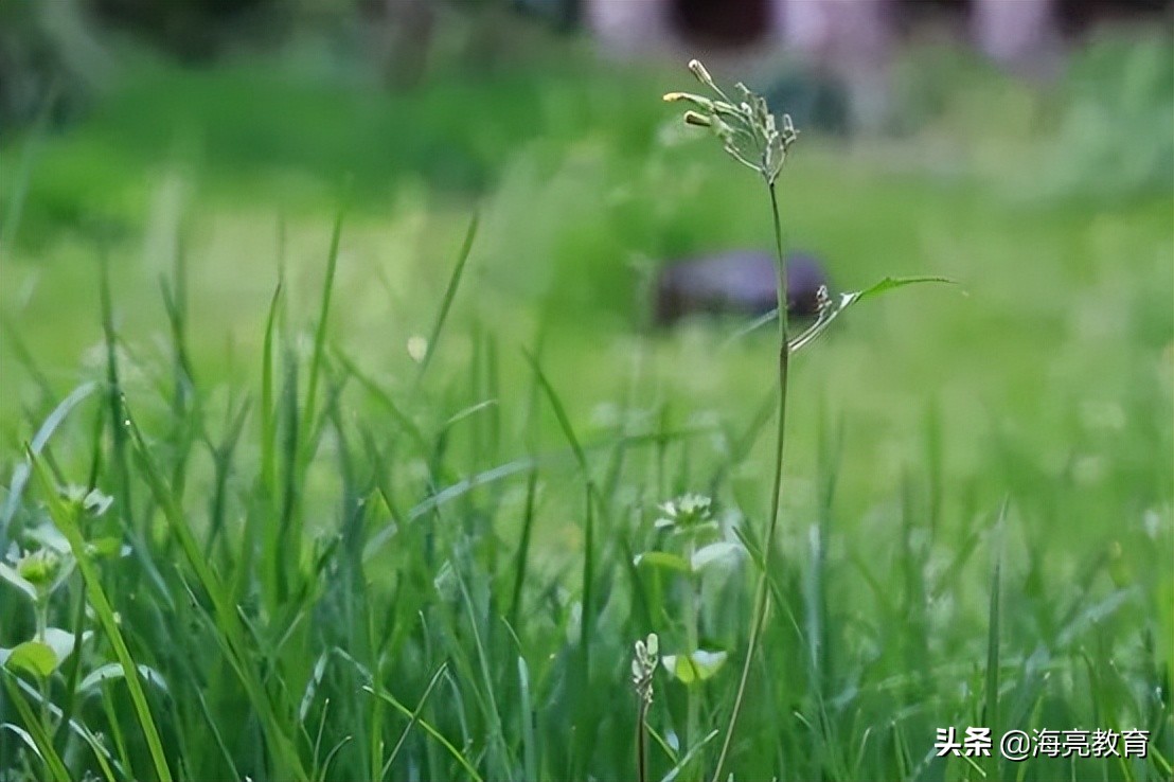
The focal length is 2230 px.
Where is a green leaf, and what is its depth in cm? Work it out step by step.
Pixel: (887, 288)
Edges: (839, 300), (953, 280)
Apparent span = √((953 - 839)² + (300 - 280)²) = 116 px
Physical span ≈ 1.8 cm
Distance = focal length × physical span / apparent span = 2230 × 1.8 / 116 = 34.6 cm
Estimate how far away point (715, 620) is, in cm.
44.7
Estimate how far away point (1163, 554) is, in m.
0.502
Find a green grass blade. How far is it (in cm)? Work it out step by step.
Pixel: (322, 326)
Edges: (303, 444), (340, 207)
Apparent span = √((340 - 303)² + (444 - 207)²) = 240 px
Physical span ≈ 4.4 cm
Distance = focal length × physical span / apparent span = 2230 × 4.4 / 240 = 40.9 cm
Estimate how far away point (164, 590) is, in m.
0.406
